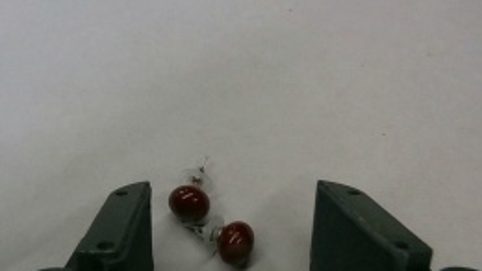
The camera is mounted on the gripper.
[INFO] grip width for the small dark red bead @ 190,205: 1.1 cm.
